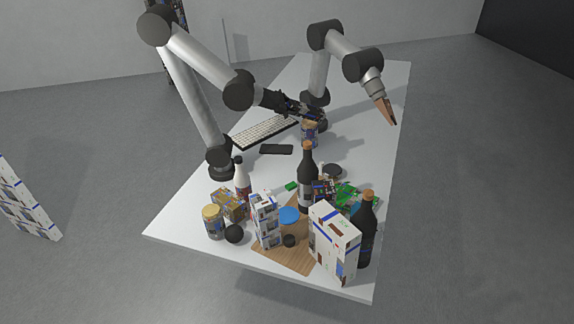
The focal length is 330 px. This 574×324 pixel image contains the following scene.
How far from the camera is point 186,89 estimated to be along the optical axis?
1140 mm

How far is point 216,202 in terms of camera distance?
1208mm

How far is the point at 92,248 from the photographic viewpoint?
1950mm

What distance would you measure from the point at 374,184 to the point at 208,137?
2.262ft

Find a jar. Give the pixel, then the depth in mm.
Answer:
[309,132], 1460 mm

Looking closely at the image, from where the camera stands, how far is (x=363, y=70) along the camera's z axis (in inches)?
44.92

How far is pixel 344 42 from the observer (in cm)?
122.1

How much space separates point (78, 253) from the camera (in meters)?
1.921

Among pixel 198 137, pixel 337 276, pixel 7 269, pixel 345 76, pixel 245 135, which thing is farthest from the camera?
pixel 198 137

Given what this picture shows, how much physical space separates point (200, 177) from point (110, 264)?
0.927 m

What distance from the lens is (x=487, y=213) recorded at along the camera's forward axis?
6.583 feet

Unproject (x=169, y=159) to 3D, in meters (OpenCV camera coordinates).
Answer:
(-0.934, -0.023, 2.599)

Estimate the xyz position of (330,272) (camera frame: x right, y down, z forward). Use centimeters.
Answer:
(13.4, 34.1, 99.9)

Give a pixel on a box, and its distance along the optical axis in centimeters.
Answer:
(306, 110), 124.2 centimeters

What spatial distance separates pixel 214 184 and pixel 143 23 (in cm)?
65.1

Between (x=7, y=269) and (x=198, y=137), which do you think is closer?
(x=7, y=269)

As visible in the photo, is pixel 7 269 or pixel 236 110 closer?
pixel 236 110

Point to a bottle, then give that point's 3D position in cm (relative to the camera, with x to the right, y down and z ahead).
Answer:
[306, 178], at (6.6, 5.5, 109.9)

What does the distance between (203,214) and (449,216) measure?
1.593 m

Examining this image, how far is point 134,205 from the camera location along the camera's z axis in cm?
221.6
